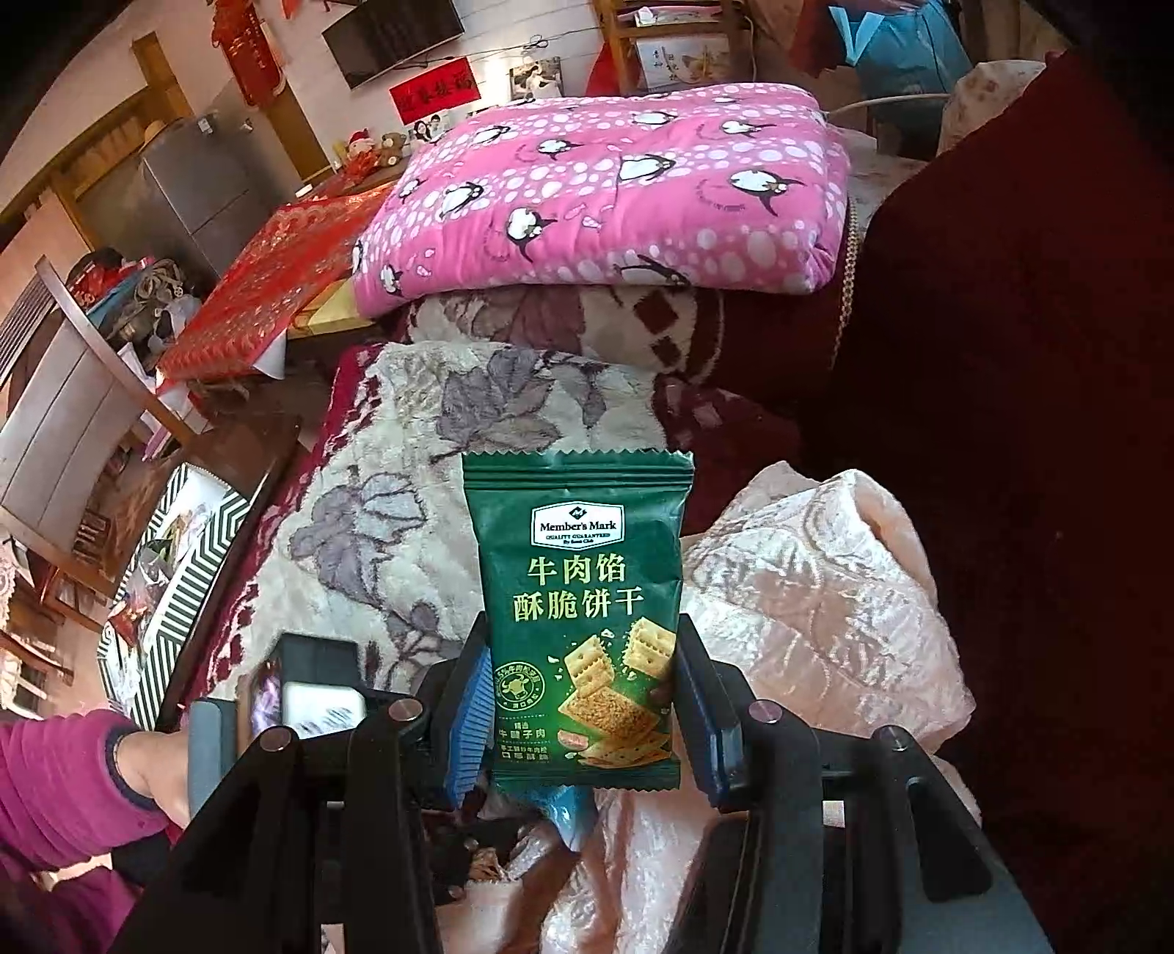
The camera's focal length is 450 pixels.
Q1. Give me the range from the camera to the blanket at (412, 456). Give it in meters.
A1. 0.379 meters, roughly.

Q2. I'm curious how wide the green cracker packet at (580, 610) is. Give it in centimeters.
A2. Best guess: 4.5 centimeters.

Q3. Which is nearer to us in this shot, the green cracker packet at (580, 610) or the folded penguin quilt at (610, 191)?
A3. It looks like the green cracker packet is nearer.

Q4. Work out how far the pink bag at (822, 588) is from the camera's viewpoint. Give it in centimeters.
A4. The camera is 11.8 centimeters from the pink bag at (822, 588).

